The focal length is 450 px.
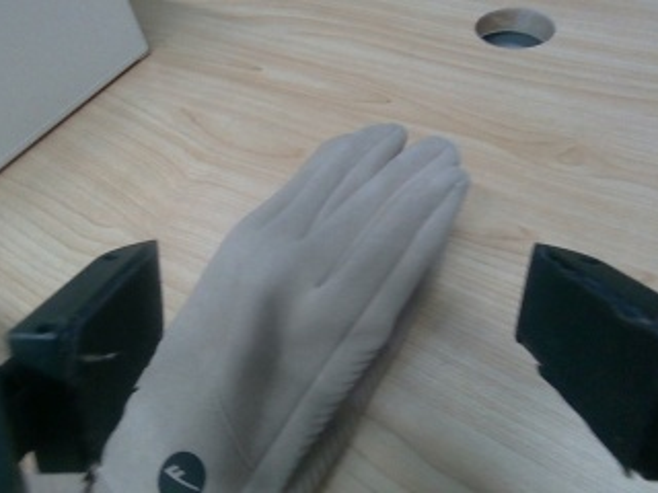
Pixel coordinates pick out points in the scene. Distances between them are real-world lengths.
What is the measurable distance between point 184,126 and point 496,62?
0.668ft

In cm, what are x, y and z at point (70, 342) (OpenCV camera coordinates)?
(-3.7, 1.4, 6.1)

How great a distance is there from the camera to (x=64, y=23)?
27.2 cm

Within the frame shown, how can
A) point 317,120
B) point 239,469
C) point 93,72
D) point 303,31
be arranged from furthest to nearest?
point 303,31
point 93,72
point 317,120
point 239,469

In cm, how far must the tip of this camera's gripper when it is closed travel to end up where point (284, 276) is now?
6.0

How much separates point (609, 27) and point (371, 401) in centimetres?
28.9

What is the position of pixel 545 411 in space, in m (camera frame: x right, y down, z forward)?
(0.080, 0.061, 0.170)

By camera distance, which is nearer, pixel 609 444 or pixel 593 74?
pixel 609 444

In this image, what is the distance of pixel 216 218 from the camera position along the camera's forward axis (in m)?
0.236

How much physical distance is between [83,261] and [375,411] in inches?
6.51

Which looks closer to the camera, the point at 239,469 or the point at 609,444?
the point at 609,444

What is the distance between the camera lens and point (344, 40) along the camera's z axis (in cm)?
32.2

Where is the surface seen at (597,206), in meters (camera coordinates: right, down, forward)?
(0.127, -0.019, 0.221)

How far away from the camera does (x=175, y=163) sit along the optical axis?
262 millimetres

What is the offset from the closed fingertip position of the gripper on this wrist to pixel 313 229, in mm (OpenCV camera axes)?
(-7, -13, 68)

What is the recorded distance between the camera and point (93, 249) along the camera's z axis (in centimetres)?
23.0

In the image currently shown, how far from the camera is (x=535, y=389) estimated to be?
0.574 feet

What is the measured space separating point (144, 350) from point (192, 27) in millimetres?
340

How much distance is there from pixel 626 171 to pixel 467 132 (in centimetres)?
7.9

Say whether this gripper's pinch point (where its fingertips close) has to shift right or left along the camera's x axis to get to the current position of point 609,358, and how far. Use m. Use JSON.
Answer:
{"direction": "right", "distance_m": 0.044}

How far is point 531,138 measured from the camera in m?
0.251

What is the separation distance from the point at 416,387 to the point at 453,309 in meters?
0.038

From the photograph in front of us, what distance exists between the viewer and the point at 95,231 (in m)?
0.237

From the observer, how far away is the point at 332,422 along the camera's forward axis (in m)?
0.167

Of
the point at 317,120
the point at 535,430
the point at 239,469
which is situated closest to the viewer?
the point at 239,469

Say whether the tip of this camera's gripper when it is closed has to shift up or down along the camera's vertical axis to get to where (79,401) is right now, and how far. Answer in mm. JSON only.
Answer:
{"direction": "down", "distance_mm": 17}
